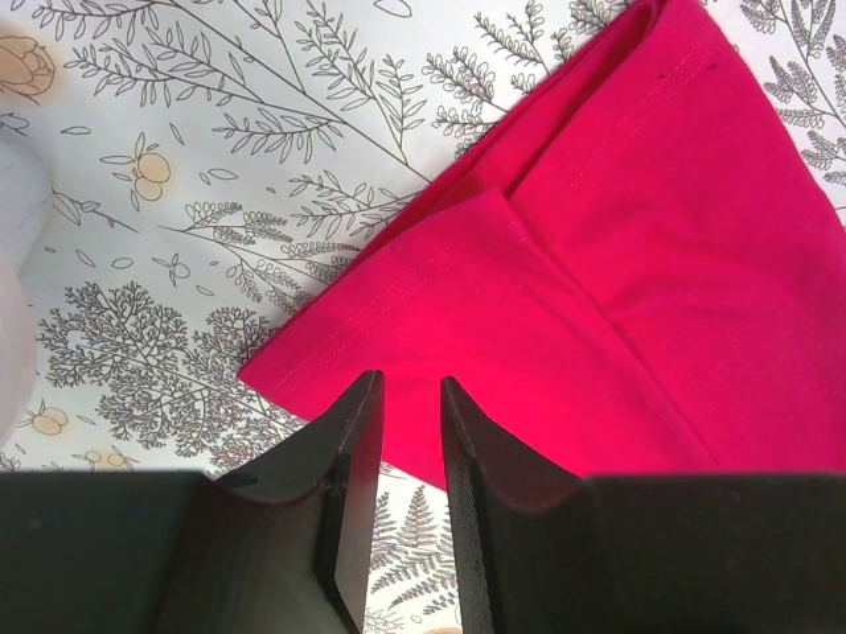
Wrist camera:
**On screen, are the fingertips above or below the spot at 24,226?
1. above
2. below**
2

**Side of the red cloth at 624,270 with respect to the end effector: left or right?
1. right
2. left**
1

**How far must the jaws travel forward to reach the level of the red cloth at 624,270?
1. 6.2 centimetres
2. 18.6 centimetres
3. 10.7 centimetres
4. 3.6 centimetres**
1

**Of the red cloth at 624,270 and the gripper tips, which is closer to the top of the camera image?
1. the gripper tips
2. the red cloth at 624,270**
2

